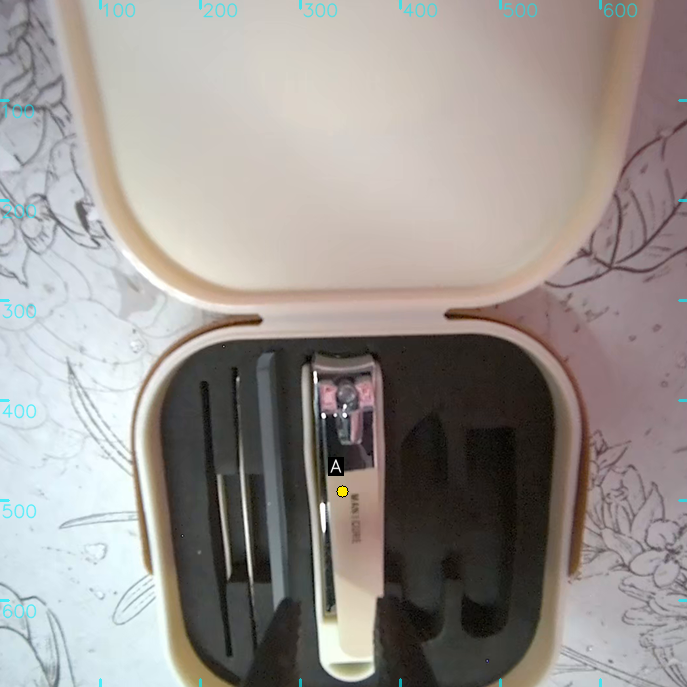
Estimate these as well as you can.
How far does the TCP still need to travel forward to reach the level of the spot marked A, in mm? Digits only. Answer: 22
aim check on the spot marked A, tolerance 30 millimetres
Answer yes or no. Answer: yes
